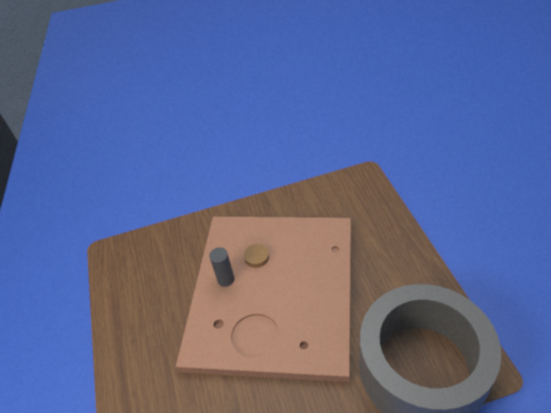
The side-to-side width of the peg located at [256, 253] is 2.5 cm.
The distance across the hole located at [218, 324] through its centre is 1.0 cm.
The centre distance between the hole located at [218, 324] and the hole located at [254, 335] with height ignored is 3.7 cm.
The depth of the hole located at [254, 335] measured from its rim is 0.3 cm.
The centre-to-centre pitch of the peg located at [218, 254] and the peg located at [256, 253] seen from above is 3.9 cm.
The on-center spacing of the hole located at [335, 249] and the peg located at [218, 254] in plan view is 11.4 cm.
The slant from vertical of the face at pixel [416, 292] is 90°.
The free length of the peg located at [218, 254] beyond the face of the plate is 4.1 cm.
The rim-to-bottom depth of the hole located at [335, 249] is 0.3 cm.
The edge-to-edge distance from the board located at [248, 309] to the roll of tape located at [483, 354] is 0.8 cm.
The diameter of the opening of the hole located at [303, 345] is 0.8 cm.
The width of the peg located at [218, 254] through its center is 1.8 cm.
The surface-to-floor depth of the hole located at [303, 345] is 0.6 cm.
